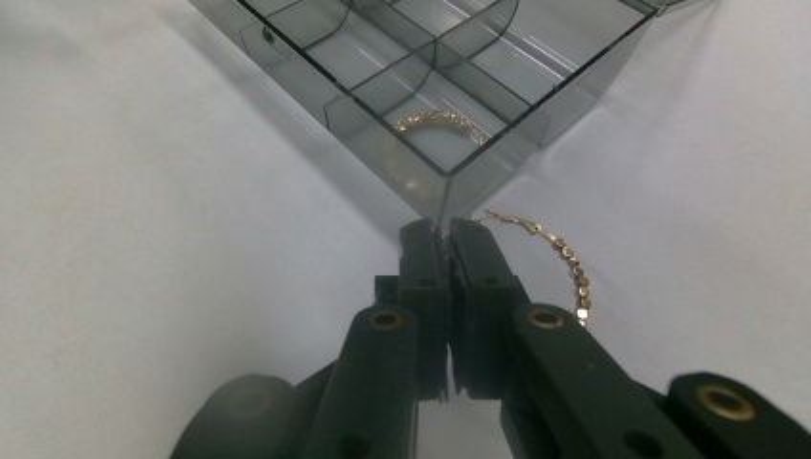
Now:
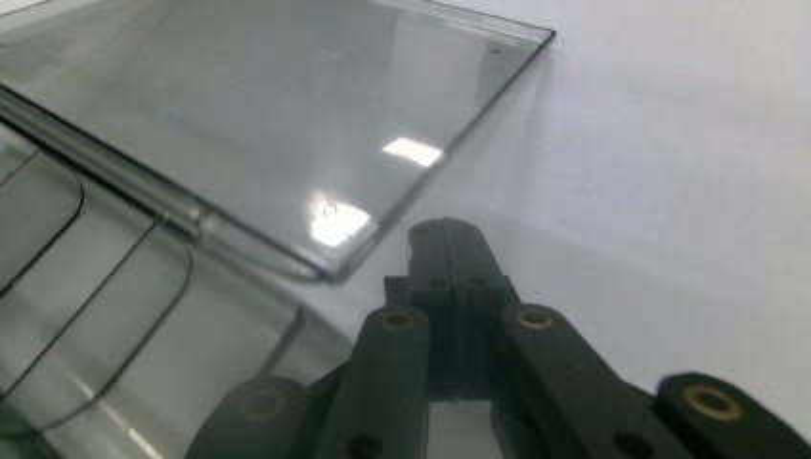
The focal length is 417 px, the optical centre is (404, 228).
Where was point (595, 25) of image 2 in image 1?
out of view
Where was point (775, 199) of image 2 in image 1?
out of view
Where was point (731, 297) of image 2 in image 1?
[802, 123]
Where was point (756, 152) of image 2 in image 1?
out of view
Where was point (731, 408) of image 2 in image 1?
on the gripper
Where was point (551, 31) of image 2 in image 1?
out of view
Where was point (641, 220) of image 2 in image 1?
[760, 83]
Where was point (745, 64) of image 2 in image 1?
out of view
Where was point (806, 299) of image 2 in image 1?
out of view
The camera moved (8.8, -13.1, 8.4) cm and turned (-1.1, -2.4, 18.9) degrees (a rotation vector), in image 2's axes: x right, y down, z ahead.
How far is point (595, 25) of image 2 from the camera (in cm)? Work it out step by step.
Same point in image 1: out of view, so can't triangulate
Depth ≈ 15.1 cm
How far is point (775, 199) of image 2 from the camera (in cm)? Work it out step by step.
Same point in image 1: out of view, so can't triangulate
Depth ≈ 11.3 cm
